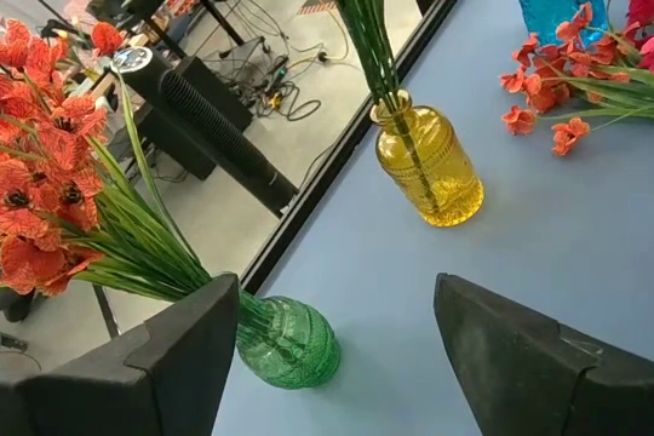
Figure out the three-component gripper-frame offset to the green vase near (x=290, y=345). Left: 2.1 cm / down: 14.0 cm / forward: 15.8 cm.
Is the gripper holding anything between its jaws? No, nothing is gripped.
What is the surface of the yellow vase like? It is see-through with a raised, embossed pattern around its body.
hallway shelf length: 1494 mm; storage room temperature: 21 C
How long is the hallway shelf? 1494 mm
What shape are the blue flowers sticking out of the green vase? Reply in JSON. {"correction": "The flowers in the green vase are orange-red, not blue", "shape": "open blooms with broad, rounded petals"}
